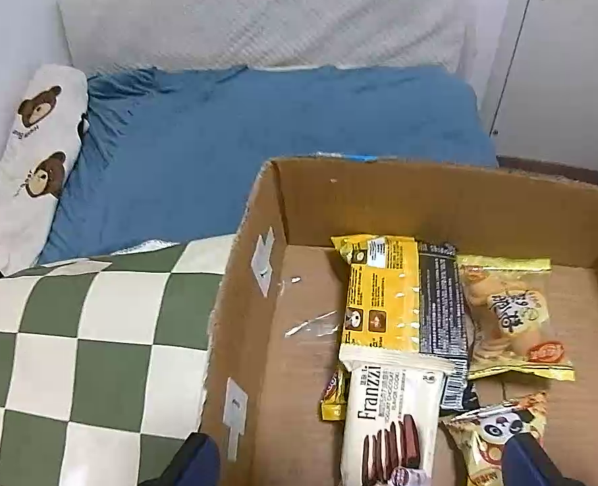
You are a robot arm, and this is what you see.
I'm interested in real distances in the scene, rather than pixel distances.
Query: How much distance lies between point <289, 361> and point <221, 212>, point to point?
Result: about 67.5 centimeters
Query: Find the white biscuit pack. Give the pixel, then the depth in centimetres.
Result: <390, 439>, 23.8 centimeters
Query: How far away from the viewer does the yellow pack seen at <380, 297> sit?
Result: about 30.6 centimeters
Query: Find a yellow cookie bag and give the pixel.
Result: <515, 317>
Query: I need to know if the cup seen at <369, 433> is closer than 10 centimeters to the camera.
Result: This photo doesn't show any cup.
